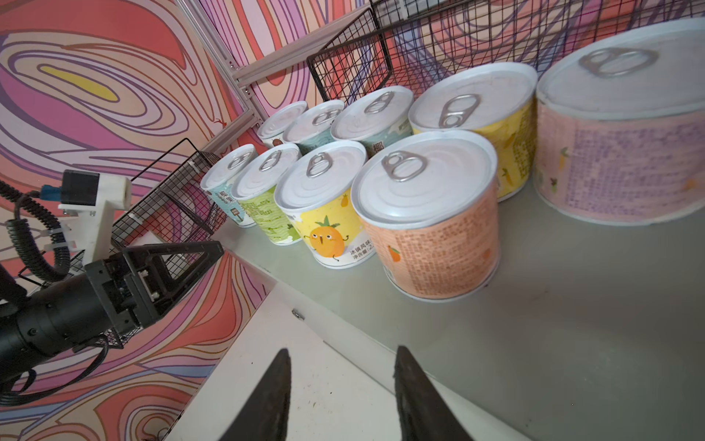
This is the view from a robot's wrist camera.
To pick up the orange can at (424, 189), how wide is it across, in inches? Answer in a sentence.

The estimated width of the orange can at (424, 189) is 2.6in.

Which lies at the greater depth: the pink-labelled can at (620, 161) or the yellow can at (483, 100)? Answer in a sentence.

Of the pair the pink-labelled can at (620, 161) and the yellow can at (483, 100), the one farther out is the yellow can.

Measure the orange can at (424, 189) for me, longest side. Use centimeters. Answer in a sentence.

In the real world, the longest dimension of the orange can at (424, 189) is about 9.5cm.

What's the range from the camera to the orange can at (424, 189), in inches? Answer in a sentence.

The distance between the lens and the orange can at (424, 189) is 4.8in.

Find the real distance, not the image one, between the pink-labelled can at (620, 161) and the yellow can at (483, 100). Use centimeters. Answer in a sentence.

The yellow can at (483, 100) lies at a distance from the pink-labelled can at (620, 161) of about 7.3cm.

